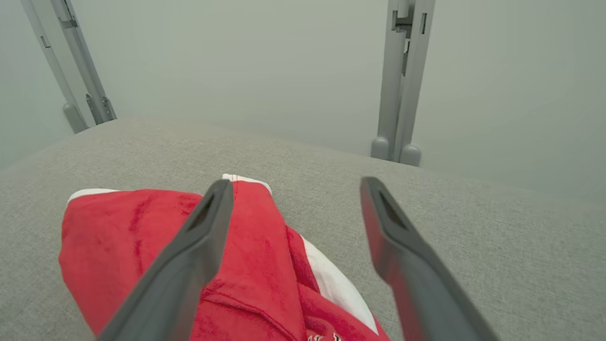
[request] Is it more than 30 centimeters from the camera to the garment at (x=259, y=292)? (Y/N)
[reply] N
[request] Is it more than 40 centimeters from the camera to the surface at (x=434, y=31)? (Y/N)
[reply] Y
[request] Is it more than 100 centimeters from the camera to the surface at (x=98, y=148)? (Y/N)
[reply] N
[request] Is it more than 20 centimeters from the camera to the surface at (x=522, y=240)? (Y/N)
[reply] Y
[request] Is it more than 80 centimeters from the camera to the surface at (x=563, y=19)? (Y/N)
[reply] N
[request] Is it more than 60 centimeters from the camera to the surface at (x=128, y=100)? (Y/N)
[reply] Y
